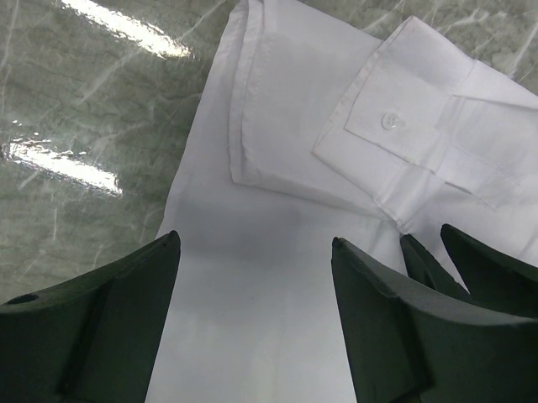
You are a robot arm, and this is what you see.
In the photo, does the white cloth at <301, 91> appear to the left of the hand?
No.

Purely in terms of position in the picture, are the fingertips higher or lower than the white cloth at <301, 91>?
Lower.

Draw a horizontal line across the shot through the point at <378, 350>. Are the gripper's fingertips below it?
No.

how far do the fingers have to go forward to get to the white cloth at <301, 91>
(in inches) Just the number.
4

